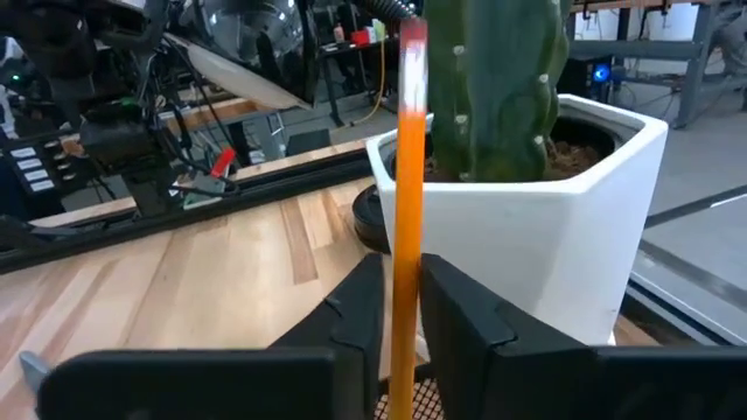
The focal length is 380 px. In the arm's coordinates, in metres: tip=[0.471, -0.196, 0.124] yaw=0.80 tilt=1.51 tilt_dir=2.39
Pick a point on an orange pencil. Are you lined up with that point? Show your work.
Orange pencil: pixel (407, 175)
Spot straight below the gripper: (408, 271)
Gap right in the image ≈ 0.005 m
Gap up in the image ≈ 0.001 m
Image right, in the arm's axes = (cos(yaw), sin(yaw)) = (cos(0.80), sin(0.80)) = (0.697, 0.717)
Image up, in the arm's axes = (-sin(yaw), cos(yaw)) = (-0.717, 0.697)
Move = gap right * image right + gap up * image up = 0.005 * (0.697, 0.717) + 0.001 * (-0.717, 0.697) = (0.003, 0.004) m
Target = tip + move = (0.471, -0.196) + (0.003, 0.004) = (0.474, -0.192) m
Distance to move = sqrt(0.003^2 + 0.004^2) = 0.005 m
Lined up (within 0.02 m)? 0.005 < 0.02, so yes
